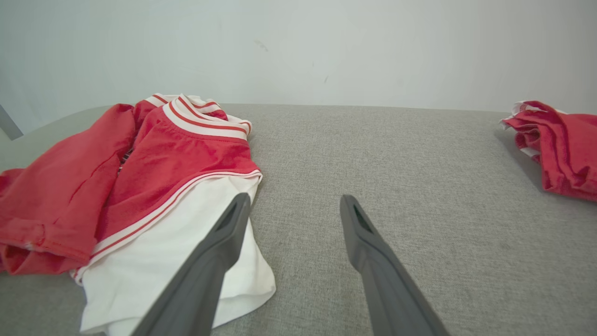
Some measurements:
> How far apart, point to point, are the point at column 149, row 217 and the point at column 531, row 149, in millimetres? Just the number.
377
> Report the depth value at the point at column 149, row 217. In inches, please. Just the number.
7.3
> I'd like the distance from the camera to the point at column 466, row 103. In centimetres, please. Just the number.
56.1
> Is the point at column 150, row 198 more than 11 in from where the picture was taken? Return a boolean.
False
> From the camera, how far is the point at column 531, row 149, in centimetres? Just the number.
23.7
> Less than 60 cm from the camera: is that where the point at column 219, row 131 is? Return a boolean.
True
